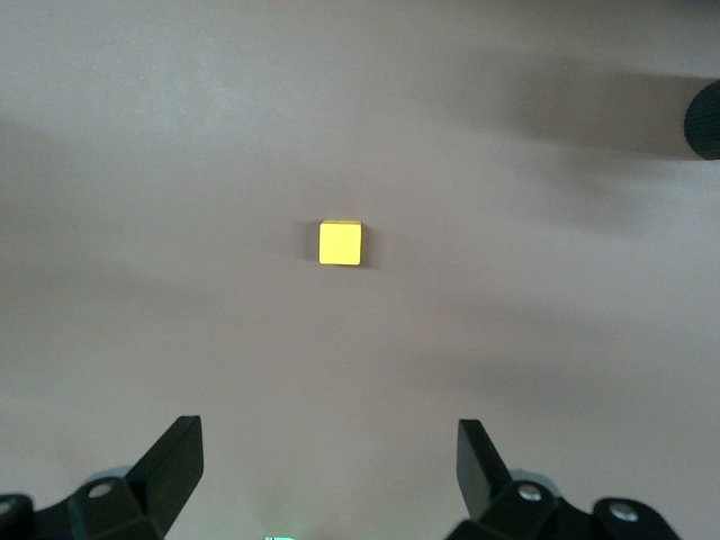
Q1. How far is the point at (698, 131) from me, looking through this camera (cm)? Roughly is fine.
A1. 51 cm.

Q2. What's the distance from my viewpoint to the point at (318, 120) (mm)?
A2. 550 mm.

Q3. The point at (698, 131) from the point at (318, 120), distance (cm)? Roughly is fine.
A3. 46 cm.

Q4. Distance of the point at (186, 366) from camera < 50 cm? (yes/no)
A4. No.

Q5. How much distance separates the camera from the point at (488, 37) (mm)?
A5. 523 mm.

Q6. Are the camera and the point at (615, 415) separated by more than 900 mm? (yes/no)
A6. No.

